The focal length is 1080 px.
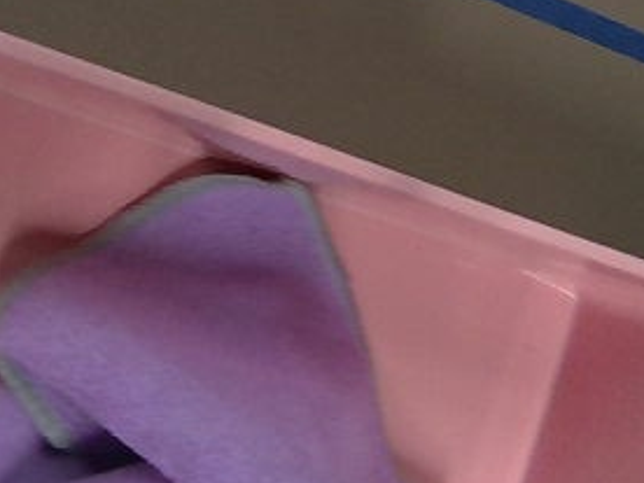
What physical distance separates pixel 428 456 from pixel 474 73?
13.1cm

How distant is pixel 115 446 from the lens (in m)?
0.317

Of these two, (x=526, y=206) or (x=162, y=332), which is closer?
(x=162, y=332)

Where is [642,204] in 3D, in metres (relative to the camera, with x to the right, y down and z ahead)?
(0.116, -0.014, 0.400)

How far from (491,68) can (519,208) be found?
5.0 cm

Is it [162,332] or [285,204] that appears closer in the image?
[162,332]

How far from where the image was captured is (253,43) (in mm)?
337

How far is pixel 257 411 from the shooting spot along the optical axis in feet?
0.974

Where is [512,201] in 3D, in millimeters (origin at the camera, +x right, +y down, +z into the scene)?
(66, -14, 380)

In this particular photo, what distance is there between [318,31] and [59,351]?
130mm

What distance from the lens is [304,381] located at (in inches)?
12.25

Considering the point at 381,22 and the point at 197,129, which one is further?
the point at 381,22

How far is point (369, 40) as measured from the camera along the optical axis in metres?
0.351

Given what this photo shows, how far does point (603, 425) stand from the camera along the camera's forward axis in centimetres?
35.9

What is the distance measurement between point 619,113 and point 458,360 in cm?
10.7

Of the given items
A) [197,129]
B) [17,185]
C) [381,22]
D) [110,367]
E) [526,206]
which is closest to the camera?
[197,129]

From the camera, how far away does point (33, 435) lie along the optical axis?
31.5 cm

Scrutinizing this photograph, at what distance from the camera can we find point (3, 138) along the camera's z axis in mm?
310

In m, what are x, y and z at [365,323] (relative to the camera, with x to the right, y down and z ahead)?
(0.014, 0.027, 0.358)

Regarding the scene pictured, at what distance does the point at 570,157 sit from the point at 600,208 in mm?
23

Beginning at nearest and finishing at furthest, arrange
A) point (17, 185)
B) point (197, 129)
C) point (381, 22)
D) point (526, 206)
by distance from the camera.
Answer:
point (197, 129) → point (17, 185) → point (381, 22) → point (526, 206)

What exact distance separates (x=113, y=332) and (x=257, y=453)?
0.167 feet

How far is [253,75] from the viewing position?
1.110ft
